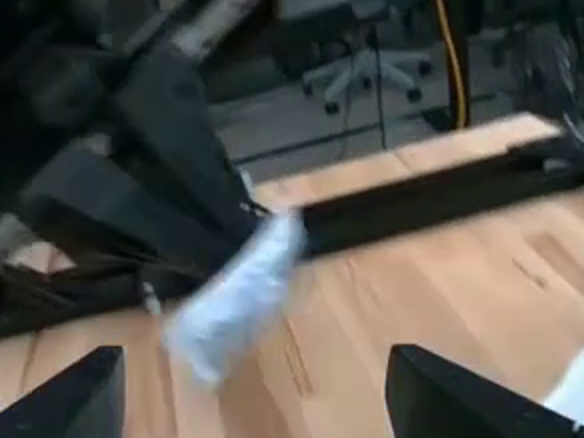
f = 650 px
> Camera distance of the spot at pixel (175,437) in inches?
17.2
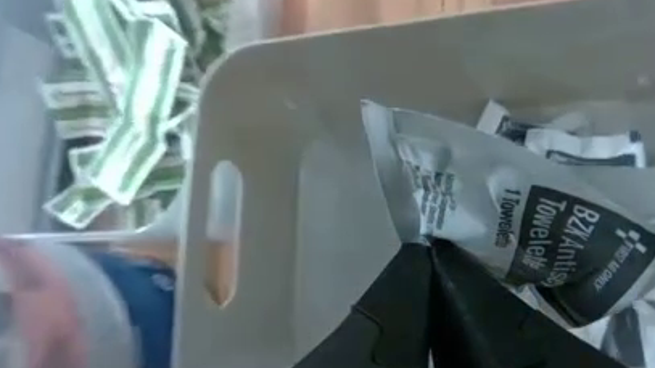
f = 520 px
> Camera distance of the spot at pixel (8,280) in inches?
6.9
